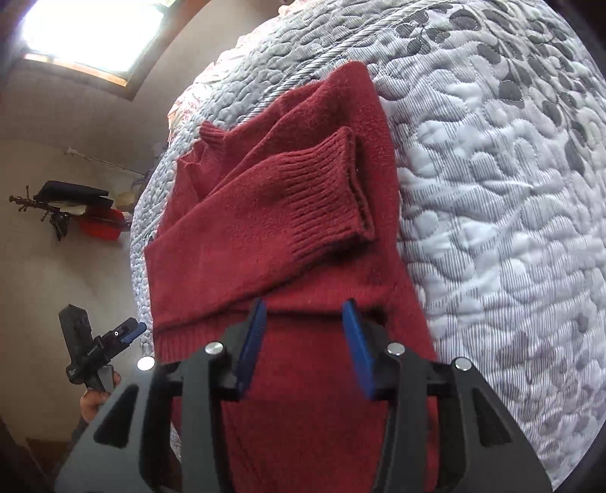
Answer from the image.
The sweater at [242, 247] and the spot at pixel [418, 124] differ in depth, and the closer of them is the spot at pixel [418, 124].
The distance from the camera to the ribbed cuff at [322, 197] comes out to 15.4 cm.
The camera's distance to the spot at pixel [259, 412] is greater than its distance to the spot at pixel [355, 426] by 5.9 cm.
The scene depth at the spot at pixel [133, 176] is 209.0 cm.
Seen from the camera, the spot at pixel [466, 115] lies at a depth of 9.9 cm.
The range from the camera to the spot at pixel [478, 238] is 10.5 cm.
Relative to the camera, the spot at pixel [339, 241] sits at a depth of 14.4 cm.
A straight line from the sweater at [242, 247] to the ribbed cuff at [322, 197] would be 9.7 cm long.
